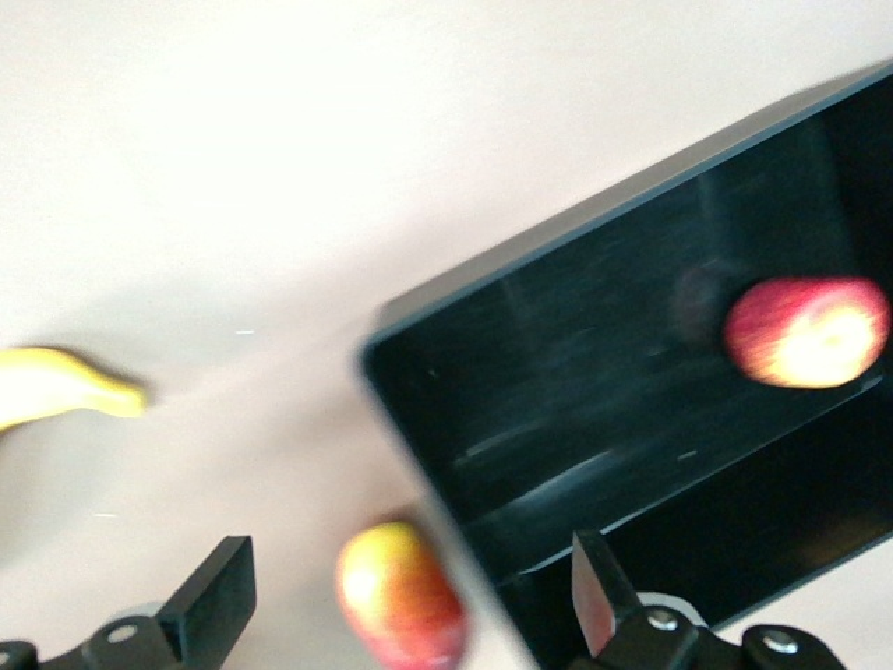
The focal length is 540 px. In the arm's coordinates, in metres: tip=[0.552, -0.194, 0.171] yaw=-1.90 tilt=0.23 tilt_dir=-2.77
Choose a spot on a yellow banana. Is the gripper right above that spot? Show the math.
Yellow banana: pixel (45, 383)
Spot straight below the gripper: (397, 418)
Gap right in the image ~ -0.184 m
Gap up in the image ~ 0.010 m
Image right, in the arm's axes = (cos(yaw), sin(yaw)) = (cos(-1.90), sin(-1.90)) = (-0.323, -0.946)
Image up, in the arm's axes = (-sin(yaw), cos(yaw)) = (0.946, -0.323)
Move = gap right * image right + gap up * image up = -0.184 * (-0.323, -0.946) + 0.010 * (0.946, -0.323) = (0.069, 0.171) m
New position = tip + move = (0.552, -0.194) + (0.069, 0.171) = (0.621, -0.023) m
Distance to move = sqrt(0.069**2 + 0.171**2) = 0.184 m
Lined up (within 0.02 m)? 0.184 >= 0.02, so no
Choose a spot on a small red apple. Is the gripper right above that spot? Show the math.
Small red apple: pixel (798, 334)
Spot straight below the gripper: (397, 418)
Gap right in the image ~ 0.226 m
Gap up in the image ~ 0.024 m
Image right, in the arm's axes = (cos(yaw), sin(yaw)) = (cos(-1.90), sin(-1.90)) = (-0.323, -0.946)
Image up, in the arm's axes = (-sin(yaw), cos(yaw)) = (0.946, -0.323)
Move = gap right * image right + gap up * image up = 0.226 * (-0.323, -0.946) + 0.024 * (0.946, -0.323) = (-0.050, -0.222) m
New position = tip + move = (0.552, -0.194) + (-0.050, -0.222) = (0.502, -0.416) m
Distance to move = sqrt((-0.050)**2 + (-0.222)**2) = 0.228 m
Lined up (within 0.02 m)? 0.228 >= 0.02, so no
